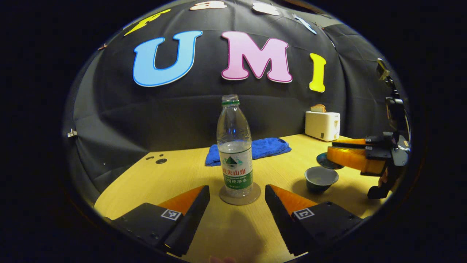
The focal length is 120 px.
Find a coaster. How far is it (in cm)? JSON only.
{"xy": [242, 201], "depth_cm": 20.0}
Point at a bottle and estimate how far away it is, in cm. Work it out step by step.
Location: (234, 135)
Edges: (218, 147), (251, 145)
Size in the image = √((251 − 218)² + (147 − 145)²) = 33 px
True size ≈ 5.3 cm
Depth = focal length × true size / size in the image = 120 × 5.3 / 33 = 19.3 cm
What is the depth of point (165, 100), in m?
0.396
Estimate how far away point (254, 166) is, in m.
0.351
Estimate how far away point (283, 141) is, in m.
0.464
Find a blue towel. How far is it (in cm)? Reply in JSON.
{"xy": [270, 146], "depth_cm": 46.2}
